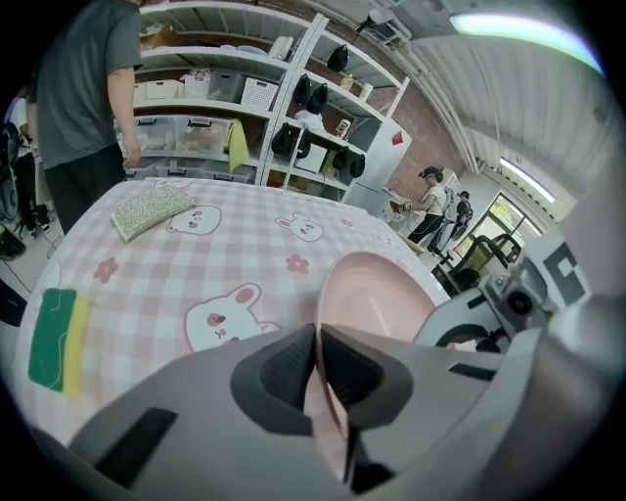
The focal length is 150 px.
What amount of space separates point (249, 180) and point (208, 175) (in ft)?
1.20

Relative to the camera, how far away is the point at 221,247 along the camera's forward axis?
17.2 centimetres

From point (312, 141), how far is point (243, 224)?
1474mm

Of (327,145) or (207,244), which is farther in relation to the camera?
(327,145)

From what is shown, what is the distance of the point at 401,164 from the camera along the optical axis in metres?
2.17

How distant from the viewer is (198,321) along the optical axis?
104 millimetres

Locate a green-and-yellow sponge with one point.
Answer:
(54, 339)

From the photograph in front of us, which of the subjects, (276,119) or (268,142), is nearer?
(276,119)

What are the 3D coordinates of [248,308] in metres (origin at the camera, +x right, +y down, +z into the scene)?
(-0.062, 0.057, 0.133)

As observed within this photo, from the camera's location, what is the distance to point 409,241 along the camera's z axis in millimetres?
795

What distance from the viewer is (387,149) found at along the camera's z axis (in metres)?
1.35

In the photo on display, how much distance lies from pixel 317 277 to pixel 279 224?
0.12 meters

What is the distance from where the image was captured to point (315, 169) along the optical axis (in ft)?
4.58

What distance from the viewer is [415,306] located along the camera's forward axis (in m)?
0.18

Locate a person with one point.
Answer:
(88, 98)

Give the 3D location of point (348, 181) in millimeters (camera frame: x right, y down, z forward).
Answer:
(426, -812, 1593)

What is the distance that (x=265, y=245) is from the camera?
204mm

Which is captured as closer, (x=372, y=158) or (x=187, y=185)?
(x=187, y=185)

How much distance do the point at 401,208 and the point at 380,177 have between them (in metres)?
0.87
